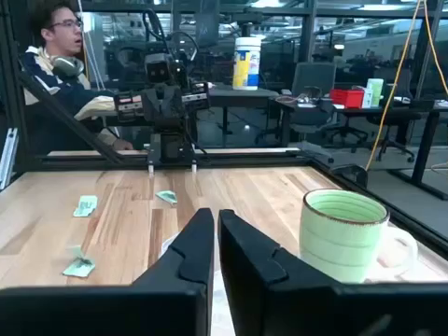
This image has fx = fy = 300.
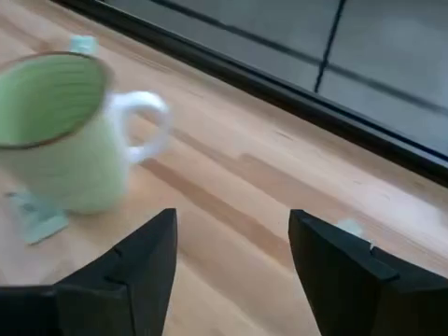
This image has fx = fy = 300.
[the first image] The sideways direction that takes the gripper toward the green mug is right.
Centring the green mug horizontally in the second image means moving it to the right.
